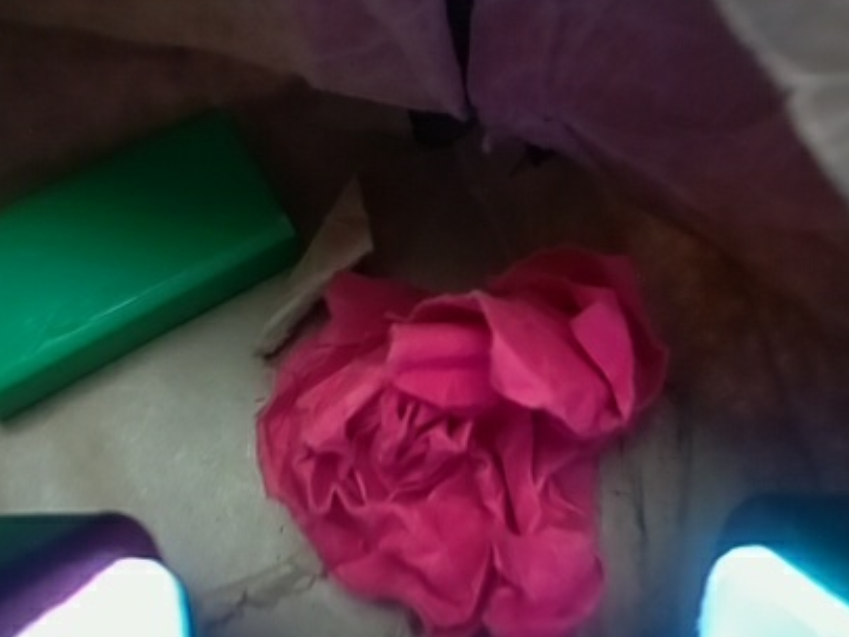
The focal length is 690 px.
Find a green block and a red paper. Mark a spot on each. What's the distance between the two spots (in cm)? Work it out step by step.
Green block: at (45, 290), depth ≈ 11.4 cm
Red paper: at (445, 514), depth ≈ 9.8 cm
Offset across the image ≈ 7.4 cm
Depth offset = 11.4 − 9.8 = 1.6 cm
Distance = √(offset across the image² + depth offset²) = √(7.4² + 1.6²) = 7.6 cm
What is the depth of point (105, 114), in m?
0.129
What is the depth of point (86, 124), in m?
0.128
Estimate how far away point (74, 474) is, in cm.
11.7
